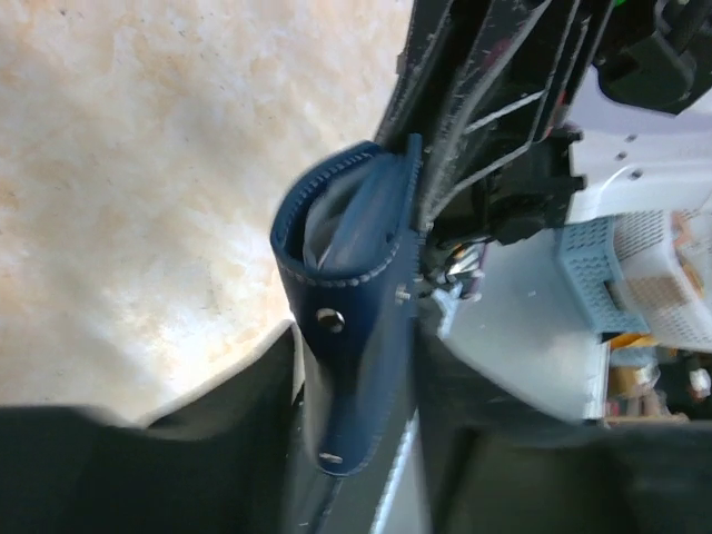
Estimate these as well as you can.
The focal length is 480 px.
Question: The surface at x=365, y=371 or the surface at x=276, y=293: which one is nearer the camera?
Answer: Closer: the surface at x=365, y=371

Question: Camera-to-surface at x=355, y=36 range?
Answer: 46.9 centimeters or so.

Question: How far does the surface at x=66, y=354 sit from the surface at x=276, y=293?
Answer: Estimated: 14.0 centimeters.

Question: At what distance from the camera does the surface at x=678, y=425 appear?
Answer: 3.4 centimeters.

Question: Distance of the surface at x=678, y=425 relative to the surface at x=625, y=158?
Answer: Roughly 40.7 centimeters in a straight line.

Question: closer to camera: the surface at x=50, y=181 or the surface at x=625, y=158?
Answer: the surface at x=50, y=181

